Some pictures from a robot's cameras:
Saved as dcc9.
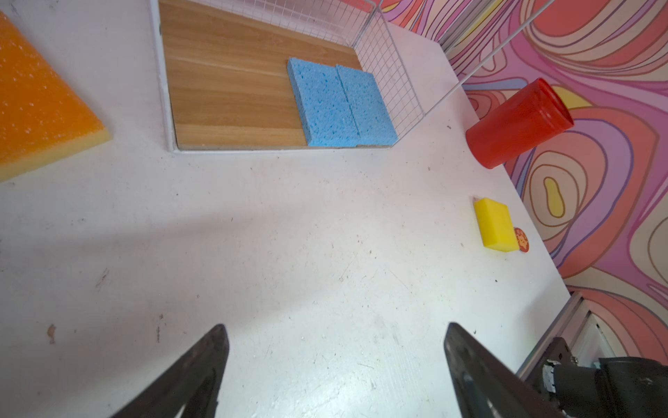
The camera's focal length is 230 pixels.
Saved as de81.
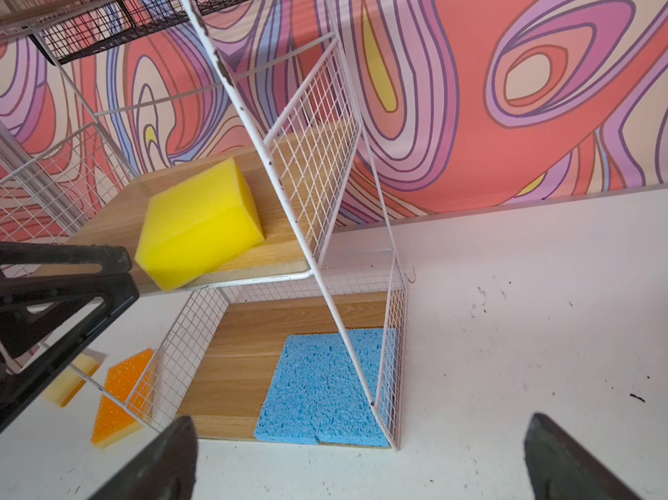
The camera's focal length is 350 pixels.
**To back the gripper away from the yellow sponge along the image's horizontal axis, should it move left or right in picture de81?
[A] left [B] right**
B

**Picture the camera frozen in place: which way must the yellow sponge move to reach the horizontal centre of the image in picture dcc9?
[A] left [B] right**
A

